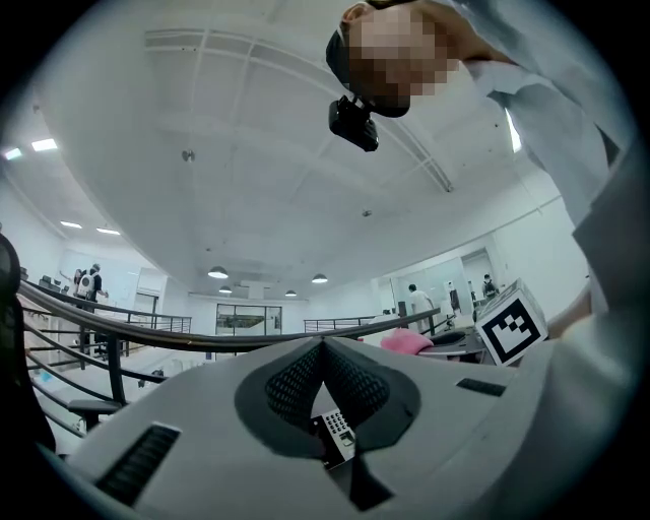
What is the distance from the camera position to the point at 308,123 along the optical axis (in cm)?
180.5

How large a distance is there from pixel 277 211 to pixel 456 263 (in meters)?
5.450

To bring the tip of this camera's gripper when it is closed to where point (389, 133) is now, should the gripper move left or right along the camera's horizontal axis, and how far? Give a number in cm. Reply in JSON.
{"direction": "right", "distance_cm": 90.5}

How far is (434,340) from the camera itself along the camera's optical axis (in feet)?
0.662

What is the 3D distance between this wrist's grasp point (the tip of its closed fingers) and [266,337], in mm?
767

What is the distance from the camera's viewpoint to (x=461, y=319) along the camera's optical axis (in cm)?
137.4

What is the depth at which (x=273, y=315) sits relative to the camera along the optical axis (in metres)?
6.323

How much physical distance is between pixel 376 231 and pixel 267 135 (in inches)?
141.93

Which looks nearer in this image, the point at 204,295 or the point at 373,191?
the point at 373,191

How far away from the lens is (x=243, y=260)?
538.0 centimetres

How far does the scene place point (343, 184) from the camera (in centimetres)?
293.9

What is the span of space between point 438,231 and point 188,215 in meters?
5.968

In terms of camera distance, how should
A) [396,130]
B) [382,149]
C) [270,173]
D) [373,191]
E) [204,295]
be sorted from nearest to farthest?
[396,130] → [382,149] → [270,173] → [373,191] → [204,295]

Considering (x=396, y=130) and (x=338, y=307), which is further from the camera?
(x=338, y=307)

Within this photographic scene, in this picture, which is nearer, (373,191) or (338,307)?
(373,191)

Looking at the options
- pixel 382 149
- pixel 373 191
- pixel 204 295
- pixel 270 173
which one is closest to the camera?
pixel 382 149

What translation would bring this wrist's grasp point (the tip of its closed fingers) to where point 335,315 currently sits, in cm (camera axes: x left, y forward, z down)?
(-40.2, 594.9, 222.0)

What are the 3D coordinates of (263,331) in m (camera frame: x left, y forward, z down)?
(2.647, 5.945, 3.067)

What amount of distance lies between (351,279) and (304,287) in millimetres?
2900

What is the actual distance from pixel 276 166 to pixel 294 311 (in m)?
5.924

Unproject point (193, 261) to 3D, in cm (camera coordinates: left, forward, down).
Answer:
(483.4, 460.3, 5.9)

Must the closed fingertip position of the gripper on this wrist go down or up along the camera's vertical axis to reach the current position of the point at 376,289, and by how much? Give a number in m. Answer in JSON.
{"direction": "down", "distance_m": 0.946}

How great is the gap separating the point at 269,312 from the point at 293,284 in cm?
163.7

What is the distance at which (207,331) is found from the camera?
5.163 metres

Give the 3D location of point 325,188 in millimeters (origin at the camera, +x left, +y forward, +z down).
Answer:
(3, 3045, -1503)

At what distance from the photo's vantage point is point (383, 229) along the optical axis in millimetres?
4194

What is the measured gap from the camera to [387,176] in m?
2.763
